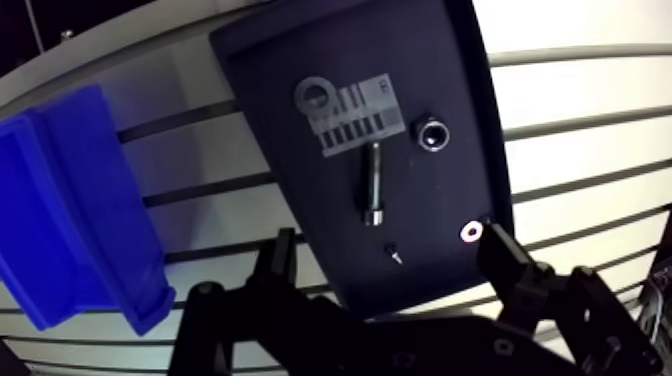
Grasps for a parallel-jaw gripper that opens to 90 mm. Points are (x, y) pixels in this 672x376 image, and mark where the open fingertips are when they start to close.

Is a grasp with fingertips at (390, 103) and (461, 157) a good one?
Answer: Yes

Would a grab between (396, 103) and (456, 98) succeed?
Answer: No

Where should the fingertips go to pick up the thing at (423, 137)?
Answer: [[401, 149], [458, 107]]

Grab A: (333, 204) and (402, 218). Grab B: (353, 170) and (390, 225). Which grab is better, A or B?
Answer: A

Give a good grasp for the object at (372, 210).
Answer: [[345, 179], [398, 180]]

